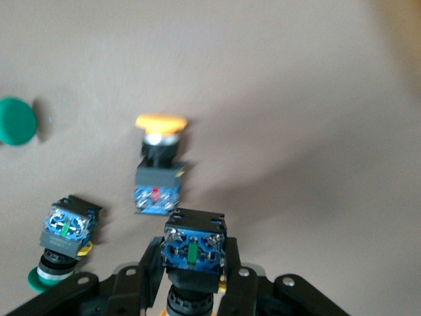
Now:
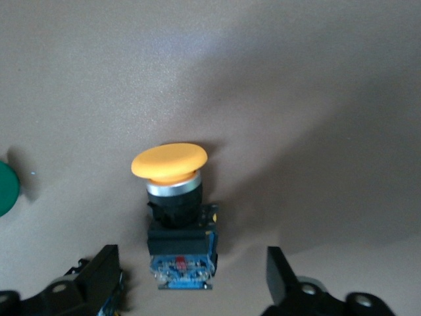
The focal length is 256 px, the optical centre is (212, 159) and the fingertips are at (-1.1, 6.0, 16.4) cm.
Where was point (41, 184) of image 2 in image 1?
[54, 130]
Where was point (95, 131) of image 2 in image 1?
[108, 97]
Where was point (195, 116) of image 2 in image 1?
[182, 99]
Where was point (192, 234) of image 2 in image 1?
[167, 172]
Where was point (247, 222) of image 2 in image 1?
[202, 180]
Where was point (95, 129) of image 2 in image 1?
[108, 95]
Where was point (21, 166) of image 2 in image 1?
[41, 113]
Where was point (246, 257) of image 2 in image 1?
[197, 206]
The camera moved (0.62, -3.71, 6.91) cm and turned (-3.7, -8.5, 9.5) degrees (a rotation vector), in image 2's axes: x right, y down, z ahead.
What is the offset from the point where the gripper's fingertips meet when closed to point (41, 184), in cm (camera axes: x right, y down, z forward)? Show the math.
Same point in image 1: (54, 130)
Lens distortion: small
With the camera's turn undone = (54, 130) rotated by (3.7, 8.5, -9.5) degrees = (98, 138)
Disparity in x = 98 - 41 = 57 px
Pixels from centre = 98 - 212 = -114 px
Depth = (focal length · move right - pixels from centre · move ahead) / disparity = (256 · 0.62 - (-114) · 6.91) / 57 = (158.72 - (-787.74)) / 57 = 946.46 / 57 = 16.6 cm
Right of the camera = (x - centre x) · depth / focal length = (41 - 212) · 16.6 / 256 = -11.1 cm
Down from the camera = (y - centre y) · depth / focal length = (184 - 159) · 16.6 / 256 = 1.6 cm
From the fingertips = (right, down, depth) - fingertips = (-11.1, 1.6, 16.6) - (-1.1, 6.0, 16.4) = (-10.0, -4.4, 0.2) cm
Is that point where the fingertips would close? no
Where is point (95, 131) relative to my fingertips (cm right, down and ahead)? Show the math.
Same point in image 1: (108, 97)
Lens distortion: small
With the camera's turn undone = (108, 97) rotated by (3.7, 8.5, -9.5) degrees = (139, 97)
Disparity in x = 139 - 95 = 44 px
Pixels from centre = 139 - 212 = -73 px
Depth = (focal length · move right - pixels from centre · move ahead) / disparity = (256 · 0.62 - (-73) · 6.91) / 44 = (158.72 - (-504.43)) / 44 = 663.15 / 44 = 15.1 cm
Right of the camera = (x - centre x) · depth / focal length = (95 - 212) · 15.1 / 256 = -6.9 cm
Down from the camera = (y - centre y) · depth / focal length = (131 - 159) · 15.1 / 256 = -1.7 cm
From the fingertips = (right, down, depth) - fingertips = (-6.9, -1.7, 15.1) - (-1.1, 6.0, 16.4) = (-5.8, -7.7, -1.3) cm
Is that point where the fingertips would close? no
